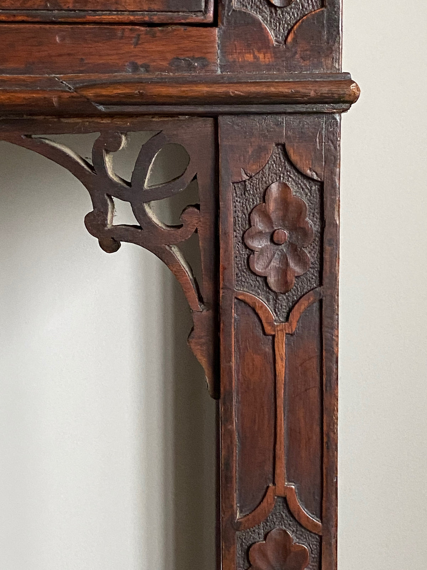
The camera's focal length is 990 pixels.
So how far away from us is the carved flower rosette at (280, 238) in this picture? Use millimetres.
482
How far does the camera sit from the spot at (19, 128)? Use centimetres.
47.3
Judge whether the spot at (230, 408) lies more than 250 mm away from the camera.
yes
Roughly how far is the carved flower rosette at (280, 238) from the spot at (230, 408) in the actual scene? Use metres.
0.087
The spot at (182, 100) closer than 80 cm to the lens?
yes
